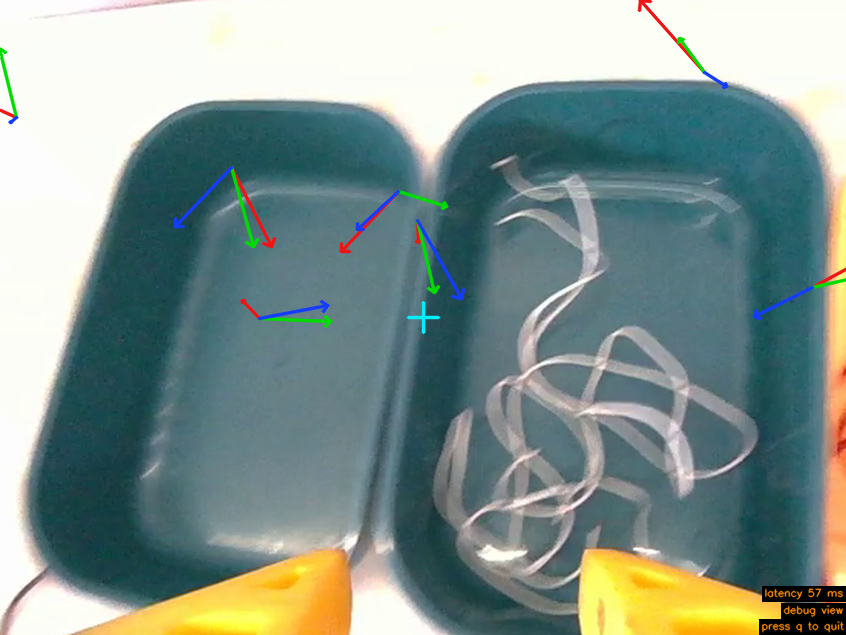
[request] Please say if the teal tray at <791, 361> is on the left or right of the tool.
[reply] right
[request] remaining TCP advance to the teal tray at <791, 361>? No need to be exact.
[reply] 0.15 meters
